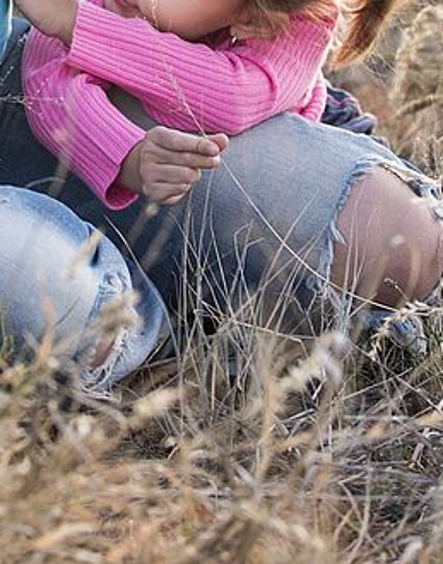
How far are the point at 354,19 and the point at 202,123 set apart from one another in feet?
1.22

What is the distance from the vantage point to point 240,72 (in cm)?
245

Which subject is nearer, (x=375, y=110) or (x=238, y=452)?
(x=238, y=452)

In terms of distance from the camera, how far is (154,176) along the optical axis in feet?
7.72

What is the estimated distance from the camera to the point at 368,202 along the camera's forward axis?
2.51 m

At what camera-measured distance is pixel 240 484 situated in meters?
2.05

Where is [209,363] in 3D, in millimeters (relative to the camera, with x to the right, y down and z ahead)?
(-18, 124, 2449)

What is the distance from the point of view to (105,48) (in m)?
2.43

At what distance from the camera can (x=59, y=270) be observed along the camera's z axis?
2.27 meters

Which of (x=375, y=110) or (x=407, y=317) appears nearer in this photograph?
(x=407, y=317)

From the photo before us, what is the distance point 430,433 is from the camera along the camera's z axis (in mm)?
2377

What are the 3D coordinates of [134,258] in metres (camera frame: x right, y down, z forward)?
(-0.14, -0.04, 2.58)

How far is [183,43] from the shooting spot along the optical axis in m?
2.43

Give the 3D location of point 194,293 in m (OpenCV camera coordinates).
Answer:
(-0.04, 0.02, 2.55)

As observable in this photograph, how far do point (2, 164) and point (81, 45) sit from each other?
32 cm

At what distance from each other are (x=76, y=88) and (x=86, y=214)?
0.25 meters

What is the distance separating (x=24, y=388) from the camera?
1.72 m

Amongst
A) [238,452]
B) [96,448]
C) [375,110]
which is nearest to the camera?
[96,448]

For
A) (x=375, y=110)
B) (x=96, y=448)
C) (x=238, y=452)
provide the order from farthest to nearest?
1. (x=375, y=110)
2. (x=238, y=452)
3. (x=96, y=448)

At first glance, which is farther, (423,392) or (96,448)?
(423,392)

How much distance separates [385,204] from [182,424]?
51 cm

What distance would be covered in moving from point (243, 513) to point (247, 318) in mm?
807

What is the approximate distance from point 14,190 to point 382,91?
1683 millimetres
